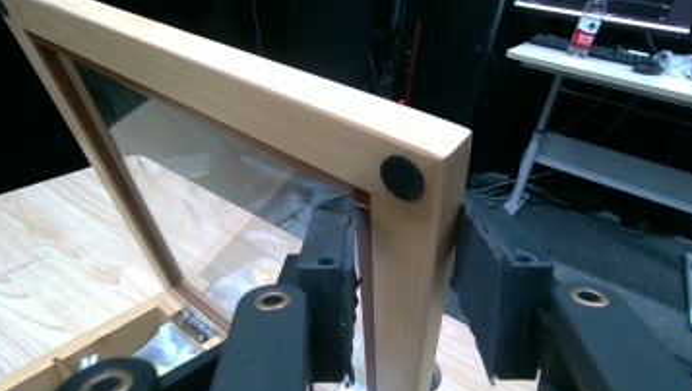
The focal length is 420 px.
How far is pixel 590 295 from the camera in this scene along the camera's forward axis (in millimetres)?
66

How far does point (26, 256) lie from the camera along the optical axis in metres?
0.467

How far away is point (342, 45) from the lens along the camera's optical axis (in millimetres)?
1534

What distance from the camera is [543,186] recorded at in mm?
1959

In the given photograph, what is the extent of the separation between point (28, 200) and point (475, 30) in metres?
1.491

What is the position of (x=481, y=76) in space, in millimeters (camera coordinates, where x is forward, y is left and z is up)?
(1592, -523, 458)

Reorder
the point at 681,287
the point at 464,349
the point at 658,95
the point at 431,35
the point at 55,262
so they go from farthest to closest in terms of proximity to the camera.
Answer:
the point at 431,35
the point at 681,287
the point at 658,95
the point at 55,262
the point at 464,349

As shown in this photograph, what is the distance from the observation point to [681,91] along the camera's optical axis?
42.92 inches

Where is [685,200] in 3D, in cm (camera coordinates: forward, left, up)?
(150.4, -128.2, -1.8)

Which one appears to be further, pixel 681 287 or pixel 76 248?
pixel 681 287

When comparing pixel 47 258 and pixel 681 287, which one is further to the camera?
pixel 681 287

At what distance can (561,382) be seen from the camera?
2.62 inches

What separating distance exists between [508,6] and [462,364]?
4.776 ft

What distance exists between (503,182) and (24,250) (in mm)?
1918

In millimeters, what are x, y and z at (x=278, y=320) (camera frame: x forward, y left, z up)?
(63, 10, -18)

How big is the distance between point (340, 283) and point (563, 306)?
0.036 metres

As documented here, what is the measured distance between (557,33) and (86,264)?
1.624m

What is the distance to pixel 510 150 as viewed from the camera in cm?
197.6

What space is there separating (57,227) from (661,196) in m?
1.863

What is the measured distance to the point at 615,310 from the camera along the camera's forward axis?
0.200 feet

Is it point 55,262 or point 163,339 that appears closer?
point 163,339

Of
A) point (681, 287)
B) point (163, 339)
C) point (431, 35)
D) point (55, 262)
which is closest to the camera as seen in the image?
point (163, 339)

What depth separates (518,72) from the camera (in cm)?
171.2
